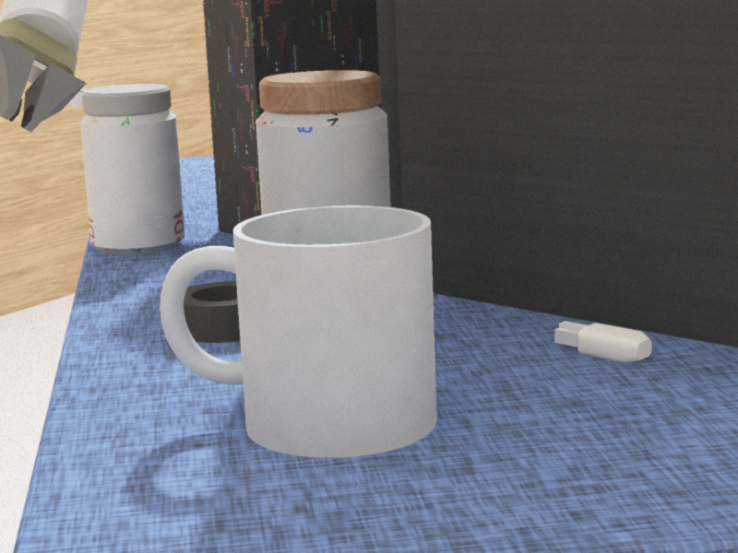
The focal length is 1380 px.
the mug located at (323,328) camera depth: 0.52 m.
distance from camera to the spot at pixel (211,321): 0.69 m.
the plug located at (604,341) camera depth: 0.64 m.
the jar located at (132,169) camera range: 0.88 m.
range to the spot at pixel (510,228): 0.73 m.
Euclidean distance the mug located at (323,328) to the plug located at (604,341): 0.17 m.
